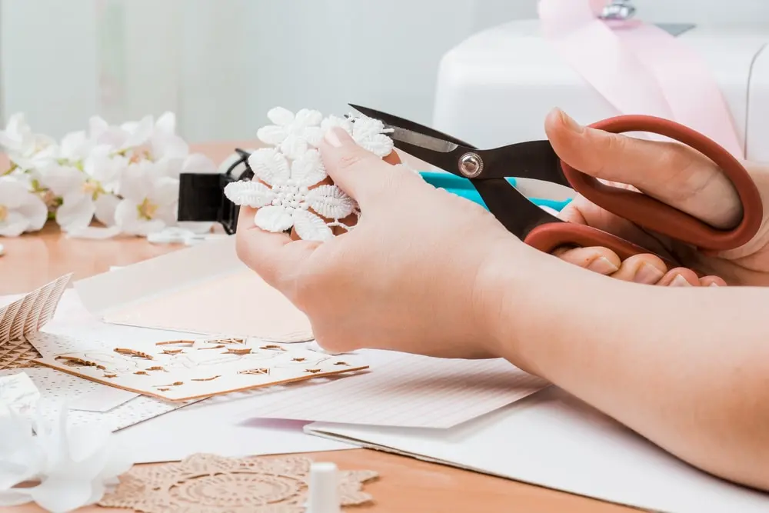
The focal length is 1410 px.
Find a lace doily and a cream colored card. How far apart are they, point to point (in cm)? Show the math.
Lace doily: at (303, 174), depth ~ 61.1 cm
Cream colored card: at (199, 366), depth ~ 59.3 cm
Difference across the image ~ 9.2 cm
Depth difference = 61.1 - 59.3 = 1.8 cm
Straight-line distance = sqrt(difference across the image**2 + depth difference**2) = sqrt(9.2**2 + 1.8**2) = 9.4 cm
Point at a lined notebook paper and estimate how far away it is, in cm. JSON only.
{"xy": [410, 394], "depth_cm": 56.0}
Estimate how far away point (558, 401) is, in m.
0.56
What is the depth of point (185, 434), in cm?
52.2
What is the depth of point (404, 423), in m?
0.52
